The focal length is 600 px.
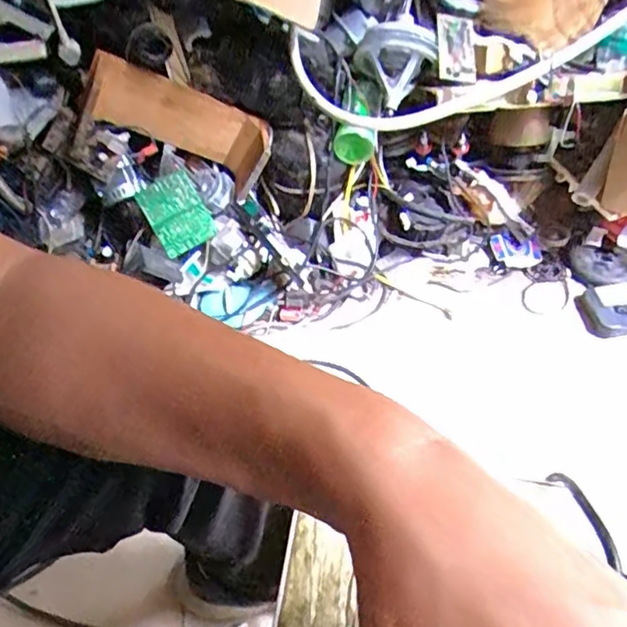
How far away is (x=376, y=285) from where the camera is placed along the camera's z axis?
1.081 m

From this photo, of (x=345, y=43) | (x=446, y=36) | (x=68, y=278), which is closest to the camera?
(x=68, y=278)

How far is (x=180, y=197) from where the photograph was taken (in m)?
0.999

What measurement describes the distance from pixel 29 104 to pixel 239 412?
0.957 metres

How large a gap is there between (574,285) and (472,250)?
0.195 metres

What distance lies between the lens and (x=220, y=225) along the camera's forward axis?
1.023 metres

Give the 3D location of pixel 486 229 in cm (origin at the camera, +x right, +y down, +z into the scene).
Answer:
(31.7, -15.4, 109.4)

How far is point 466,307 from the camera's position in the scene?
110.7cm

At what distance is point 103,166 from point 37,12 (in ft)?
0.748

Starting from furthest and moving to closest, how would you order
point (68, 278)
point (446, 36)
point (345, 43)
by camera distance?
point (345, 43), point (446, 36), point (68, 278)

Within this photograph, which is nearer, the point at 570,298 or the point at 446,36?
the point at 446,36

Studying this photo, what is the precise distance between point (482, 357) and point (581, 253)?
0.263m

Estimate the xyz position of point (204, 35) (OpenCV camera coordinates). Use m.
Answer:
(-0.182, -0.464, 0.998)

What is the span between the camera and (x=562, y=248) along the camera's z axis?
110.9 cm

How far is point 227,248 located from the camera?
1021mm

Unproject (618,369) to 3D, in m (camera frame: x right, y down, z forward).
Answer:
(0.544, 0.099, 1.066)

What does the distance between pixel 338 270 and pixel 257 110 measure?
0.311 metres

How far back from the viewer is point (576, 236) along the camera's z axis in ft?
3.604

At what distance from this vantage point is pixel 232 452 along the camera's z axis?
23.2cm

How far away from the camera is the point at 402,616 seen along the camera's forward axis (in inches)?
6.62

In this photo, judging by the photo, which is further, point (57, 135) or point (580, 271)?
point (580, 271)

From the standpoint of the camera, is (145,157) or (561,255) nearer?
(145,157)

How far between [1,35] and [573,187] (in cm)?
93.7
